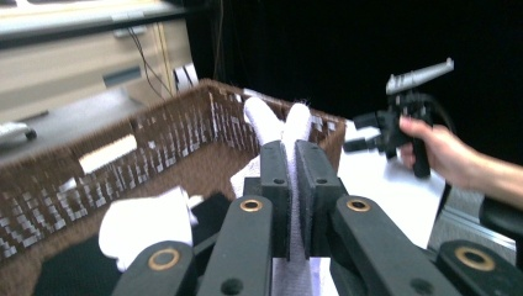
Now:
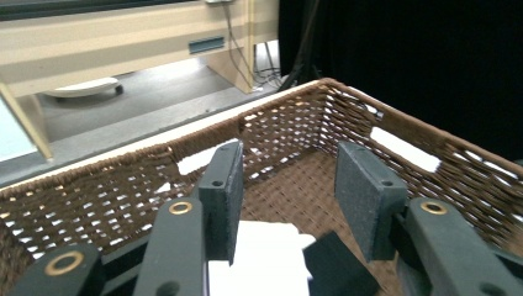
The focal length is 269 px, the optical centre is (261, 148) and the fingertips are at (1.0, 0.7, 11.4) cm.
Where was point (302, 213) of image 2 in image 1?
[199, 187]
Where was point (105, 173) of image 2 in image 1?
[8, 176]
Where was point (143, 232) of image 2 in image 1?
[59, 230]
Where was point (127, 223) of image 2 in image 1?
[38, 222]
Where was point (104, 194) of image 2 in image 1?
[10, 195]
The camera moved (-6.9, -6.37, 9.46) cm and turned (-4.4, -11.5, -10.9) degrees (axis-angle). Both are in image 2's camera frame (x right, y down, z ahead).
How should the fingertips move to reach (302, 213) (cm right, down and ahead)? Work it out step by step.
In image 1: (199, 187)
Lens distortion: small
With the camera's turn undone = (199, 187) rotated by (4.4, 11.5, 10.9) degrees = (250, 158)
Disparity in y = 158 − 213 = -55 px
Pixels from centre = 158 − 148 = 10 px
Depth = (focal length × move down − pixels from centre × move ahead) ÷ disparity = (269 × (-6.37) − 10 × 9.46) ÷ (-55) = (-1713.53 − 94.6) ÷ (-55) = -1808.13 ÷ (-55) = 32.9 cm
Right of the camera = (x − centre x) × depth ÷ focal length = (302 − 261) × 32.9 ÷ 269 = 5.0 cm
Down from the camera = (y − centre y) × depth ÷ focal length = (213 − 148) × 32.9 ÷ 269 = 7.9 cm
Offset = (right, down, depth) − fingertips = (5.0, 7.9, 32.9) − (1.0, 0.7, 11.4) = (4.0, 7.2, 21.5) cm
Would the fingertips close on that exact spot? no
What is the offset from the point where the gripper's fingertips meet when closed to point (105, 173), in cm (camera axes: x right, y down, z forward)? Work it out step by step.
In image 1: (8, 176)
Lens distortion: small
With the camera's turn undone = (8, 176) rotated by (4.4, 11.5, 10.9) degrees = (95, 116)
Disparity in y = 116 − 173 = -57 px
Pixels from centre = 116 − 148 = -32 px
Depth = (focal length × move down − pixels from centre × move ahead) ÷ disparity = (269 × (-6.37) − (-32) × 9.46) ÷ (-57) = (-1713.53 − (-302.72)) ÷ (-57) = -1410.81 ÷ (-57) = 24.8 cm
Right of the camera ≈ -14.6 cm
Down from the camera ≈ 2.3 cm
Offset = (right, down, depth) − fingertips = (-14.6, 2.3, 24.8) − (1.0, 0.7, 11.4) = (-15.6, 1.6, 13.4) cm
Would the fingertips close on that exact spot? no
